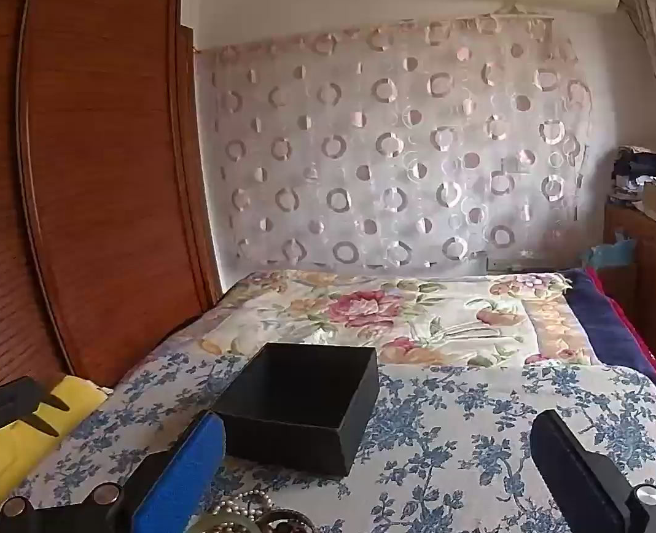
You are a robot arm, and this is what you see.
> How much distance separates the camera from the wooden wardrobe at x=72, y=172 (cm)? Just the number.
87.3
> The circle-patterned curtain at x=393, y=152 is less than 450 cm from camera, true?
Yep
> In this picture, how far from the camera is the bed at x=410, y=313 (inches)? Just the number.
48.2
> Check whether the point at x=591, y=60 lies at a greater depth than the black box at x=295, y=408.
Yep
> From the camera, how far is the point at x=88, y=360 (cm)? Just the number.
90.0
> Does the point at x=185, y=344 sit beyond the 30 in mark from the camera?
Yep
